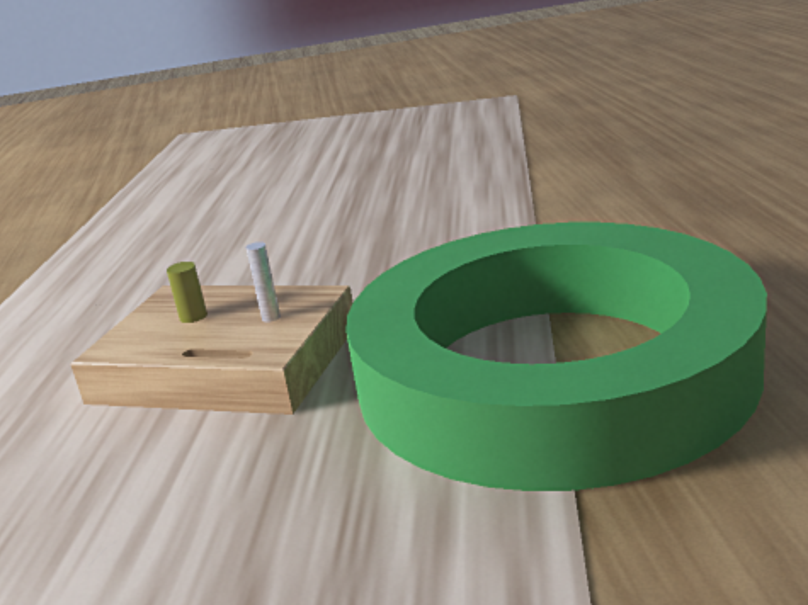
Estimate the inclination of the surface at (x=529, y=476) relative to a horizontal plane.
90°
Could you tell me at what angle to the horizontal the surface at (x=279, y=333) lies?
0°
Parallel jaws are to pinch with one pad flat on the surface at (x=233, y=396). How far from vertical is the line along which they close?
90°
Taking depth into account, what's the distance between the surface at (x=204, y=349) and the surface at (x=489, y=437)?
0.10m
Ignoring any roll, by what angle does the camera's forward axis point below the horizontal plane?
25°
